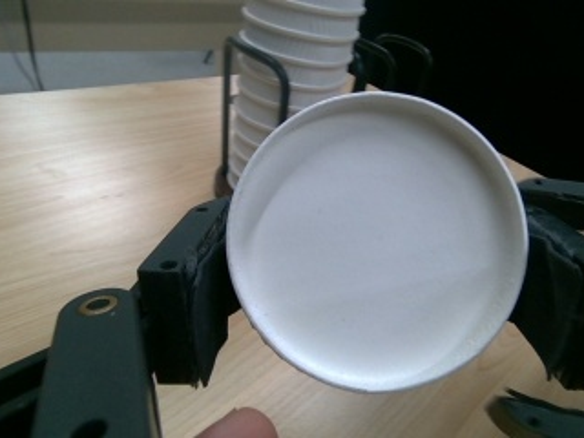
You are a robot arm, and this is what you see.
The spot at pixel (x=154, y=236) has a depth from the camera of 29cm.
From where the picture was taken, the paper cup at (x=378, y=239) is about 9cm away.
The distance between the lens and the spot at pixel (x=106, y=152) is 36cm.
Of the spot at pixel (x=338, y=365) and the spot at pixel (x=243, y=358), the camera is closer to the spot at pixel (x=338, y=365).
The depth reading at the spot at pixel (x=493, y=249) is 8cm.
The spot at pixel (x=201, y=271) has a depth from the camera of 8cm.
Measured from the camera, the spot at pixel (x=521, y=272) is 8cm away.
